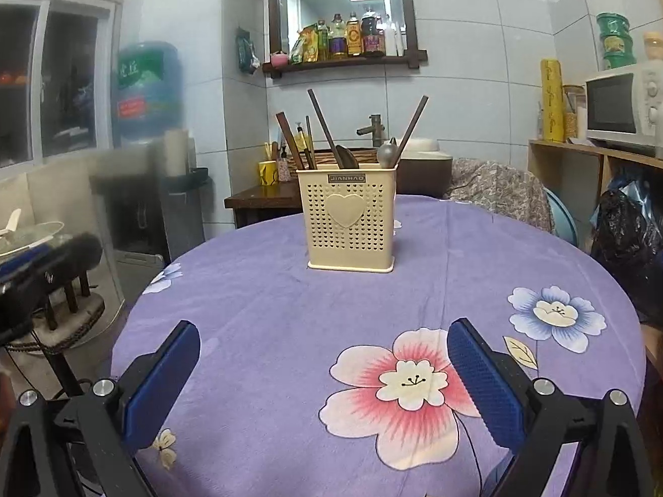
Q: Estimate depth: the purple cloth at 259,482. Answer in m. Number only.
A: 0.157
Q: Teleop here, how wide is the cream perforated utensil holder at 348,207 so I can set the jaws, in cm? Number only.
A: 13.1
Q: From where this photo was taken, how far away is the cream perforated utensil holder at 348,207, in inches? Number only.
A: 17.2
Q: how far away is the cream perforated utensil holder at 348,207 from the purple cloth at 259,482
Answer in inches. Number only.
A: 14.1
